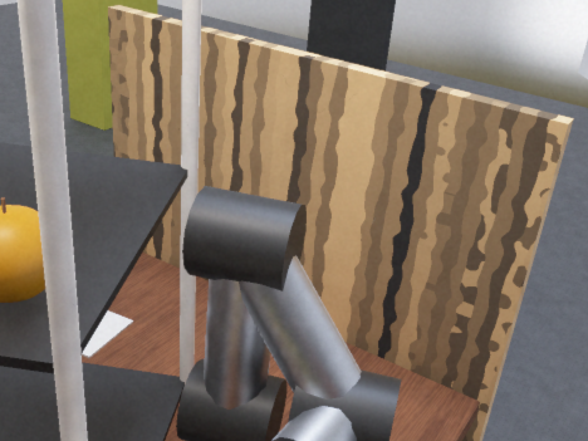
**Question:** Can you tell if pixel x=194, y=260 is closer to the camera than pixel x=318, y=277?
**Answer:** yes

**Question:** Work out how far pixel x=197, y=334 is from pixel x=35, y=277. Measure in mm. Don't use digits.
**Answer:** four hundred sixty-four millimetres

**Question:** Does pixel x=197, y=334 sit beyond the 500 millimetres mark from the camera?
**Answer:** yes

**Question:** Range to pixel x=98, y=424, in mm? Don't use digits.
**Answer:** seven hundred fifty-seven millimetres

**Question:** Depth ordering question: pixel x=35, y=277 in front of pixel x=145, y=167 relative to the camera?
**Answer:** yes

